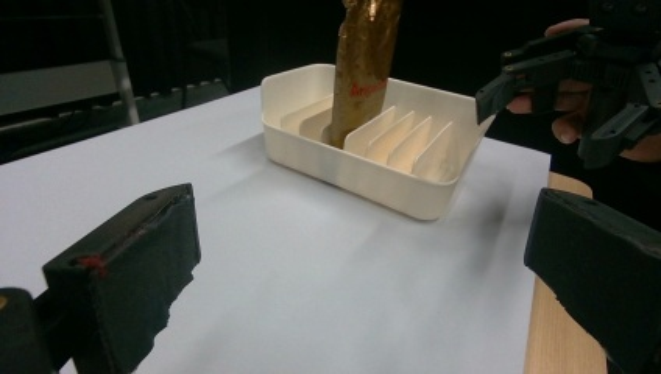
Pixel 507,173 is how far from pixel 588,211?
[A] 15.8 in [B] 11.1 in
[A]

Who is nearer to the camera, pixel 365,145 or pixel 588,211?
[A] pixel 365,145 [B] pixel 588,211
[B]

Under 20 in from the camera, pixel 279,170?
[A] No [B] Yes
[B]

